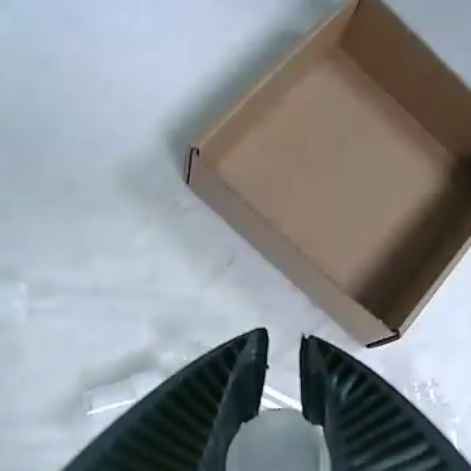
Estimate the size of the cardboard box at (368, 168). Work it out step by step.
Actual span ≈ 15.1 cm
Edge pixels: (267, 74), (462, 255)
Span in pixels = sqrt((462 - 267)^2 + (255 - 74)^2) = 266 px
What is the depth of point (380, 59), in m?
0.380
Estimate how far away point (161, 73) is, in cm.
36.2
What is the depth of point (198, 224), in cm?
34.7
